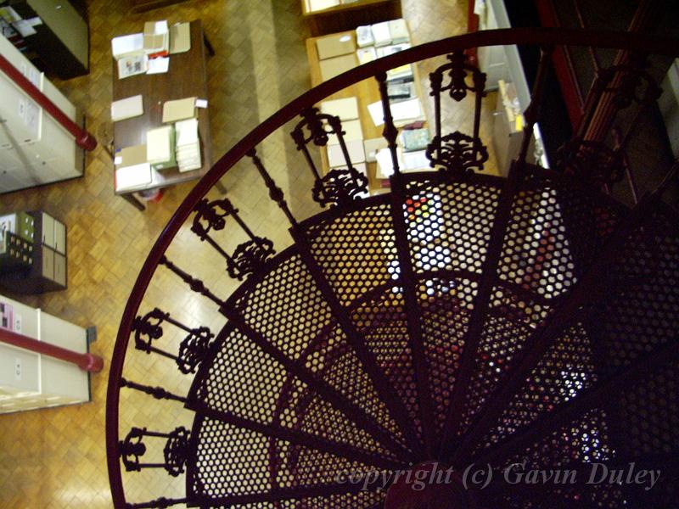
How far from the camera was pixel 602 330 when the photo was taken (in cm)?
275

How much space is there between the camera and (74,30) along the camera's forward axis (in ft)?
26.9

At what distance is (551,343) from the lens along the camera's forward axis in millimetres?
2711

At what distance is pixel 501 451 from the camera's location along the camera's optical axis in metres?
2.63

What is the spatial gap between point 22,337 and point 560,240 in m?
5.32

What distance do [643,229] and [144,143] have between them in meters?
5.88

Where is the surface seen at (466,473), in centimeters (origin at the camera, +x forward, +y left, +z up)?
(262, -57, -98)

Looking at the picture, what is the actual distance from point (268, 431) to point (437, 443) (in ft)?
2.85

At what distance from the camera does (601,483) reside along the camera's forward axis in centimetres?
262

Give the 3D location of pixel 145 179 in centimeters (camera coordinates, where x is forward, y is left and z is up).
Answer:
(691, 228, 88)

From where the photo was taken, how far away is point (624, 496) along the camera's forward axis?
2.61m

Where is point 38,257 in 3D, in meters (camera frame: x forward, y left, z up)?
(6.91, 3.54, -0.03)

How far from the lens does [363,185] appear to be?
3160 millimetres

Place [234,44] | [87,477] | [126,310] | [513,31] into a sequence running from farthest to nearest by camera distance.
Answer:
1. [234,44]
2. [87,477]
3. [126,310]
4. [513,31]

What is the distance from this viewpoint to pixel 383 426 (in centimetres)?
301

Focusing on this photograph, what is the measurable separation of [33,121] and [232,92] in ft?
8.11

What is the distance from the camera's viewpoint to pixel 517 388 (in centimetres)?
270

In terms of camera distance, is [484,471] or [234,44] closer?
[484,471]

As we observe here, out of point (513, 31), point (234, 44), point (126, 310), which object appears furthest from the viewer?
point (234, 44)

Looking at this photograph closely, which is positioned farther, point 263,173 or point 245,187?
point 245,187

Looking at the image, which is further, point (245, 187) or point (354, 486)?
point (245, 187)

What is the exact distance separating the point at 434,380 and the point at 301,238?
3.29 ft

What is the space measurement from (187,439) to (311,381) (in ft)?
2.87
